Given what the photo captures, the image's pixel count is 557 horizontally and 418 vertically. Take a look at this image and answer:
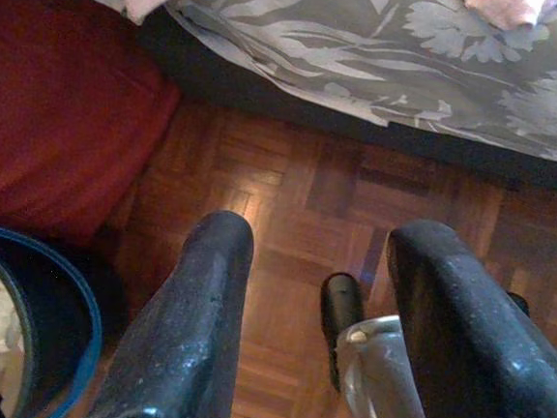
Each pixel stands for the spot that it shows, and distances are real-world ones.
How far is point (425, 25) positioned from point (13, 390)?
58.5 centimetres

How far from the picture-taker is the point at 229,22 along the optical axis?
1.283ft

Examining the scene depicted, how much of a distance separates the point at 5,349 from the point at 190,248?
0.536m

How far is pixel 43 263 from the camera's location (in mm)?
474

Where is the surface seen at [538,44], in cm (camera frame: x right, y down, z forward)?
(20.7, -13.1, 30.3)

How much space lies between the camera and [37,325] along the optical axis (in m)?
0.422

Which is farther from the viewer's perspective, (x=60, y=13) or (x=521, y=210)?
(x=521, y=210)

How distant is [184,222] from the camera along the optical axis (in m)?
0.682

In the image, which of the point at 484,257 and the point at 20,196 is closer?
the point at 20,196

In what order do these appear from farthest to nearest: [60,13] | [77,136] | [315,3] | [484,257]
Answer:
[484,257]
[77,136]
[60,13]
[315,3]

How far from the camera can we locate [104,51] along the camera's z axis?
0.501 metres

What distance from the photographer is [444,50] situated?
0.340 meters

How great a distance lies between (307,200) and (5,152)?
0.423 m

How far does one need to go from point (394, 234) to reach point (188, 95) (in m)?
0.637

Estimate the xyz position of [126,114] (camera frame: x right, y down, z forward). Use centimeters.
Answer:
(-22.2, -13.8, 58.0)

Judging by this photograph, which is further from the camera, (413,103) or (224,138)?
(224,138)

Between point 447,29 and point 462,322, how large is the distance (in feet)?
1.049

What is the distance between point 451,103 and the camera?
420mm

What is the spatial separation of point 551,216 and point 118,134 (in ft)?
2.337

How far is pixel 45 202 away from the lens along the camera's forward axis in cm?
52.3

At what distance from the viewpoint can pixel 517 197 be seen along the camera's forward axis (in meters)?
0.646

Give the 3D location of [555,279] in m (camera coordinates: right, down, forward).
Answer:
(0.468, 0.118, 0.635)

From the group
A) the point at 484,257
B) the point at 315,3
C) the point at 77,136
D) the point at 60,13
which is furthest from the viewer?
the point at 484,257
